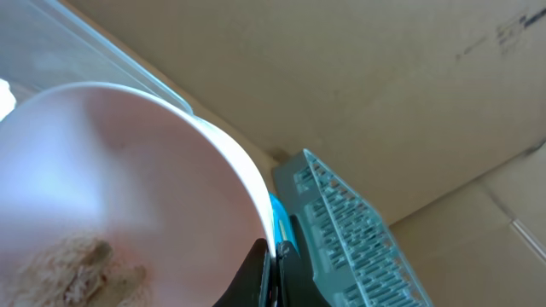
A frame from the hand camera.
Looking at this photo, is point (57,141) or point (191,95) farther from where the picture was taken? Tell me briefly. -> Point (191,95) is further away.
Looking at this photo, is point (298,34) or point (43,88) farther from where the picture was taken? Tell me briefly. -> Point (298,34) is further away.
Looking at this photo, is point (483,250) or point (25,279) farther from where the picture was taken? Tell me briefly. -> Point (483,250) is further away.
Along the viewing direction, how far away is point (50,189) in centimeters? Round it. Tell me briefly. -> Roughly 12 cm from the viewpoint.
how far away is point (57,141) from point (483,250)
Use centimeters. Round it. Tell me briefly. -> Around 130 cm.
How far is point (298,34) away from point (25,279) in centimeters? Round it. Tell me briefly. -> Around 58 cm, point to point.
